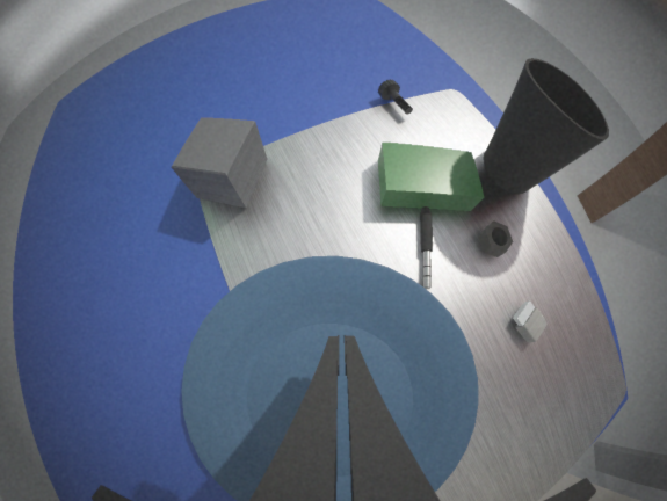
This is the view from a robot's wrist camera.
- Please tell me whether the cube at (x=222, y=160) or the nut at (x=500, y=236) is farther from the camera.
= nut
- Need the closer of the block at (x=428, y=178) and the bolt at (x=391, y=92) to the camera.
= block
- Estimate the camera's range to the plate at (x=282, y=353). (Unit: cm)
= 18.1
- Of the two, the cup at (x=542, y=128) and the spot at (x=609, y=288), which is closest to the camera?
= cup at (x=542, y=128)
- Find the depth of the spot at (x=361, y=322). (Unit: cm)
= 18.7
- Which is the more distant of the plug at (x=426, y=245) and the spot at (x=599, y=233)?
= spot at (x=599, y=233)
